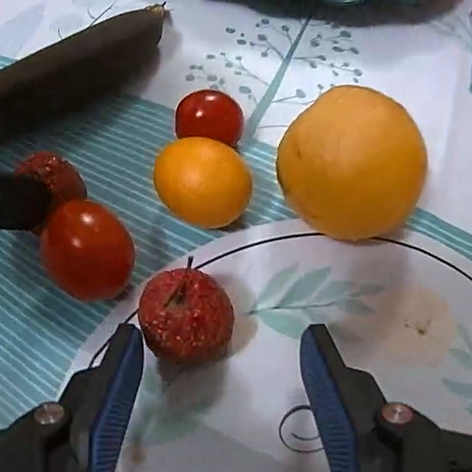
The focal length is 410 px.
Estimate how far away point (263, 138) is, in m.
0.174
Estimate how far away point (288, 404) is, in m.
0.126
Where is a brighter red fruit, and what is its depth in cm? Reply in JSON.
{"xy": [86, 250], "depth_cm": 12.7}
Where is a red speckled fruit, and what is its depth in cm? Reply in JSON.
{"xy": [184, 315], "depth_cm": 11.7}
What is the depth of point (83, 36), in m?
0.174
